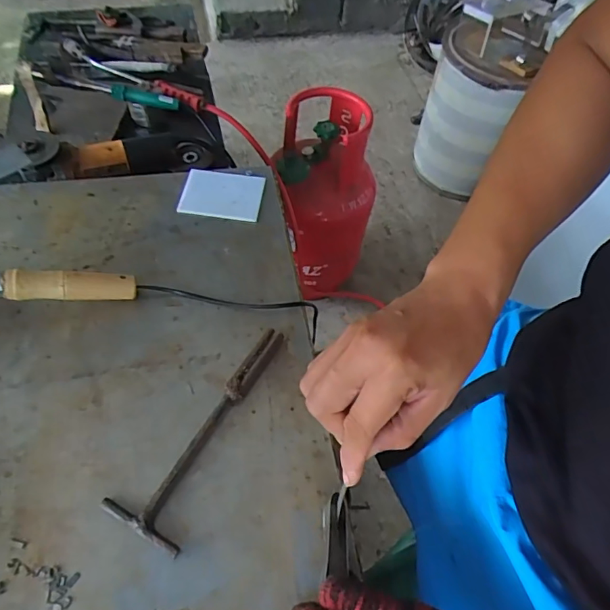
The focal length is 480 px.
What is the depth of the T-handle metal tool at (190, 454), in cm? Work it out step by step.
Opposite edges: (272, 328), (165, 550)
Real size across the line of sight ≈ 23.2 cm
Size in pixels = √((272 - 165)² + (550 - 328)²) = 246 px
Distance = focal length · real size / size in pixels = 480 · 23.2 / 246 = 45.3 cm
